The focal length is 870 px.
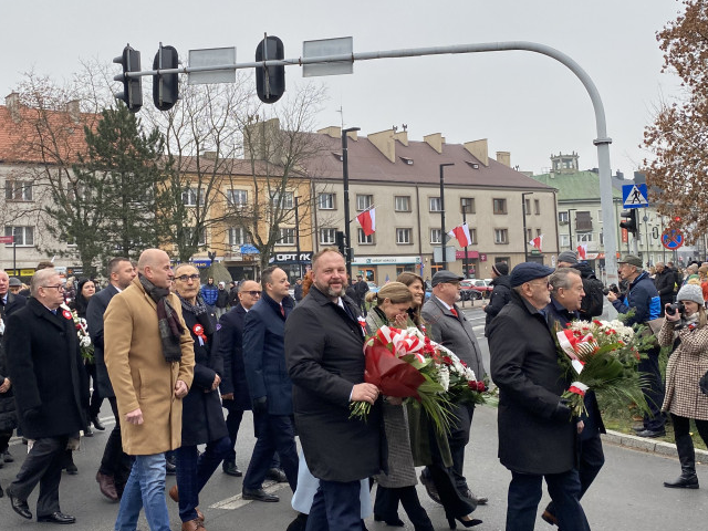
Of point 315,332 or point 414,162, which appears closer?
point 315,332

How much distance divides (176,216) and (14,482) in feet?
103

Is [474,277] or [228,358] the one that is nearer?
[228,358]

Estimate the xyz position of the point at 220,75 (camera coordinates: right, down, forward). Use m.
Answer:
(-2.10, -2.99, 13.56)

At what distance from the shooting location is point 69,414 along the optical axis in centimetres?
670

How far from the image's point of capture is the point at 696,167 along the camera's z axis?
21.2m

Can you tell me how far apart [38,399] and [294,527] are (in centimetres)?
222

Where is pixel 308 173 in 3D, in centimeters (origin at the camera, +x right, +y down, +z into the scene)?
(-340, -681, 6400)

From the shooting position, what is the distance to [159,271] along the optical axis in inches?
227

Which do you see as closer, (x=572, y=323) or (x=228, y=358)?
(x=572, y=323)

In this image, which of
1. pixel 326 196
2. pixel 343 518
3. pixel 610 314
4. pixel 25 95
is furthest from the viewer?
pixel 326 196

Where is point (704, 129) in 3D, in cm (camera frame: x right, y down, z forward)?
(819, -320, 2106)

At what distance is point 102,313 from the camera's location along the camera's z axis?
30.4ft

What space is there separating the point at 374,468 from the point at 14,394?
124 inches

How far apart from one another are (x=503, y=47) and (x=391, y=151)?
61.8 metres

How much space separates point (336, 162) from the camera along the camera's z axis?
2794 inches

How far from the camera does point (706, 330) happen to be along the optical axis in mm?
7905

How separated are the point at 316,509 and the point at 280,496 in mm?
2329

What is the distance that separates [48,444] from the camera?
6619mm

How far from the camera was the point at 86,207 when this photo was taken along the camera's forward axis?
35672 mm

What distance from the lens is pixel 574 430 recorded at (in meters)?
5.34

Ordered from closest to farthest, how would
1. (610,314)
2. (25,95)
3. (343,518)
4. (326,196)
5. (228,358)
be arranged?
(343,518) < (228,358) < (610,314) < (25,95) < (326,196)

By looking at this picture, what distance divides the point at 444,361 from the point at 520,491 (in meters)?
0.89
